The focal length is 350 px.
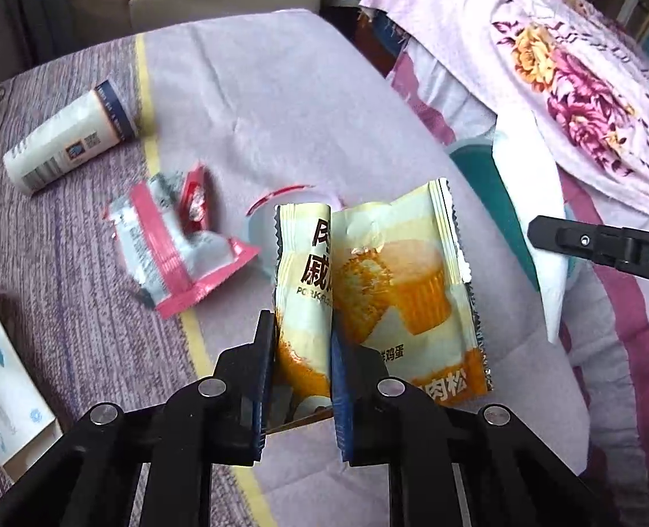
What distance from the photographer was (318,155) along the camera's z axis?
275 millimetres

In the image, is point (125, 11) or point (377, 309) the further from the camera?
point (125, 11)

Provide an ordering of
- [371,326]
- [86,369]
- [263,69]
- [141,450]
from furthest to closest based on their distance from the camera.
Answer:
[263,69] → [86,369] → [371,326] → [141,450]

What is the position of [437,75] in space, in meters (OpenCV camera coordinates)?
(0.229, -0.360, 0.590)

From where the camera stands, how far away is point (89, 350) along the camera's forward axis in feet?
0.58

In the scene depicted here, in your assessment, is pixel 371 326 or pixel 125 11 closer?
pixel 371 326

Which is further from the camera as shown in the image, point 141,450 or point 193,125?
point 193,125

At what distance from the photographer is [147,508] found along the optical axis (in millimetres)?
43

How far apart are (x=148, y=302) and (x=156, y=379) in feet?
0.16

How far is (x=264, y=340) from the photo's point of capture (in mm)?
101

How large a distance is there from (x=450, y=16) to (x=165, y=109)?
55.2 cm

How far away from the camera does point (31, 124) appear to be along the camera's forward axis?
0.774 ft

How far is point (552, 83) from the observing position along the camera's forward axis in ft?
1.33

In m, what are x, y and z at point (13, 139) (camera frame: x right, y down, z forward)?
(-0.303, -0.116, 0.226)

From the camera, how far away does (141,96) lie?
273 millimetres

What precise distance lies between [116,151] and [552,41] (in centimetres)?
65.9

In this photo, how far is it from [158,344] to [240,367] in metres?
0.13

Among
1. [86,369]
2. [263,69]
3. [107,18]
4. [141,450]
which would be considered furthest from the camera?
[107,18]

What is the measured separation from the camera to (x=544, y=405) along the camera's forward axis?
217mm

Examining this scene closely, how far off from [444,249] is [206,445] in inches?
5.13

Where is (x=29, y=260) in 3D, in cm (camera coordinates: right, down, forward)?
(-21.3, 0.3, 18.8)

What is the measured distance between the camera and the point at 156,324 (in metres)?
0.20

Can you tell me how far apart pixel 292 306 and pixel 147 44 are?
385mm
